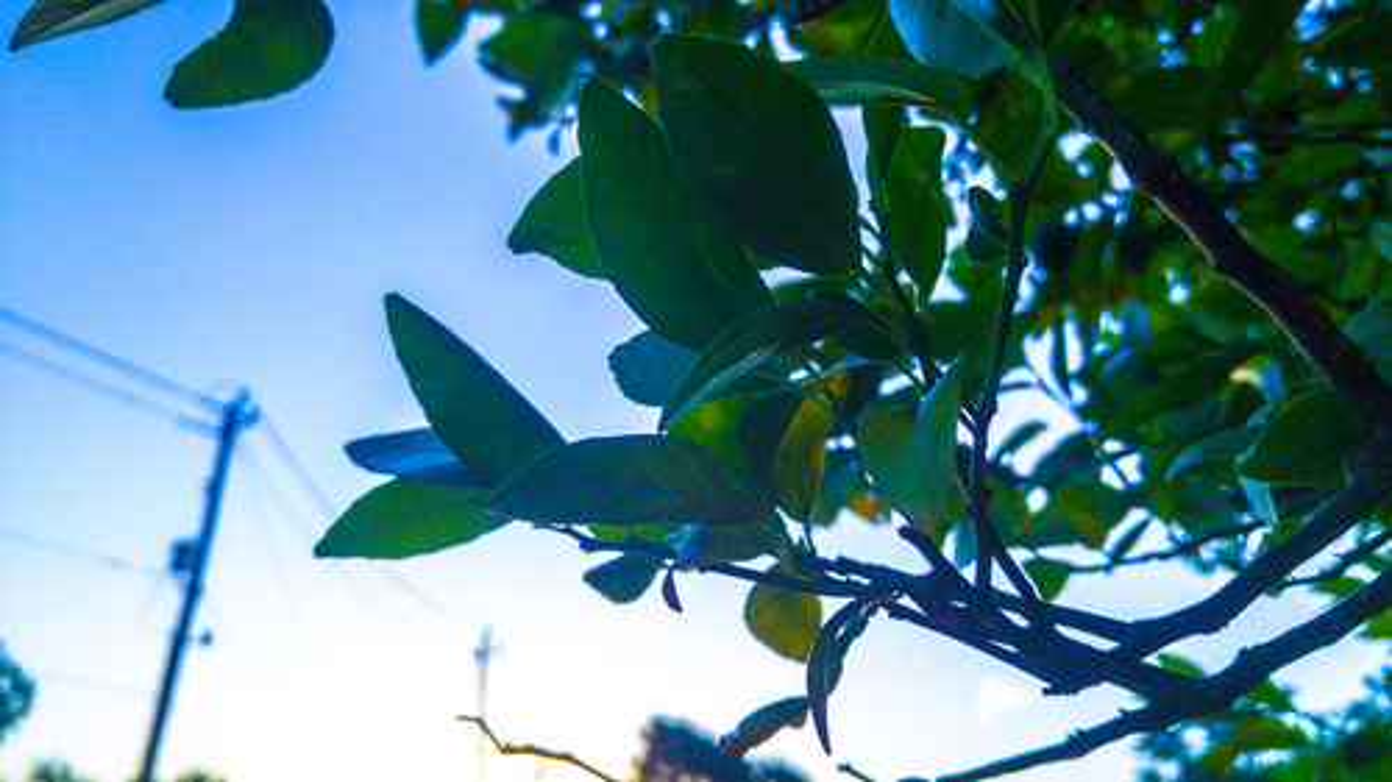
nearer the camera? the green leaf seen at column 630, row 485 or the thin twig seen at column 1173, row 552
Return JSON. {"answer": "green leaf"}
Give me the depth of the spot at pixel column 783, row 482. I need it in mm. Return JSON. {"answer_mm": 409}
The spot at pixel column 62, row 6 — depth (mm)? Return JSON. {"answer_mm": 385}
From the camera, how far is the spot at pixel column 739, row 109 (mm)? Return JSON. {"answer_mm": 342}
how far apart the green leaf seen at column 630, row 485 and the thin twig seen at column 1173, row 552
I need it in mm. Return JSON. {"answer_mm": 330}
